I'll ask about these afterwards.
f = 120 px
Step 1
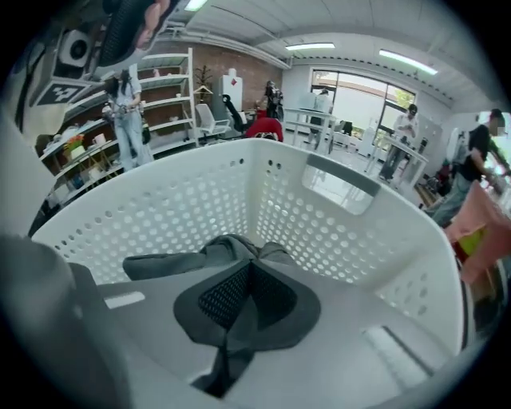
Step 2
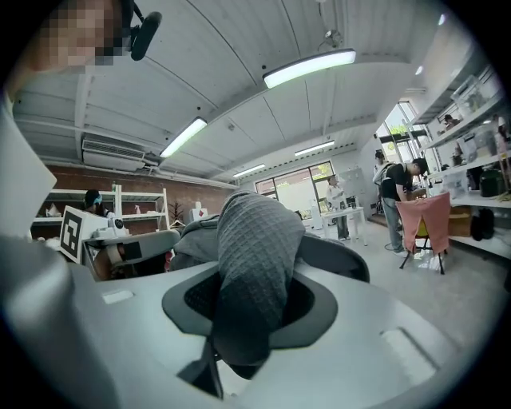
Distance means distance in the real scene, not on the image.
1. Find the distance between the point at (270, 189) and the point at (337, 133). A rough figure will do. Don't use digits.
three hundred forty-two centimetres
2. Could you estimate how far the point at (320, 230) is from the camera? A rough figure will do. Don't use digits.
three hundred eighty-six centimetres
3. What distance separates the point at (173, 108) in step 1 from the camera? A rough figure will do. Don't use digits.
one hundred ninety-four centimetres
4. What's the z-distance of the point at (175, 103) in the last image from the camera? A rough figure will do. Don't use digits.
one hundred thirty centimetres
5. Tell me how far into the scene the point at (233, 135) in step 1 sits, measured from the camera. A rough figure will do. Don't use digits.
two hundred eighty-eight centimetres
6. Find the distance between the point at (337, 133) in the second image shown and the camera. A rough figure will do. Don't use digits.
two hundred ninety-eight centimetres
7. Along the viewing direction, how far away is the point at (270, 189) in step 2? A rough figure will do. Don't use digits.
five hundred forty-three centimetres
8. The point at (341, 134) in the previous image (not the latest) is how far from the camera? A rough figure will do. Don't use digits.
two hundred ninety-nine centimetres
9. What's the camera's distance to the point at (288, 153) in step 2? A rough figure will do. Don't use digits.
three hundred ninety-six centimetres
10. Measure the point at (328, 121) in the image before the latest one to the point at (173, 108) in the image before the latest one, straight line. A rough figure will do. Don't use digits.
two hundred ninety-nine centimetres
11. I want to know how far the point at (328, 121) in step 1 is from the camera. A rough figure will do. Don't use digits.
one hundred thirty-two centimetres
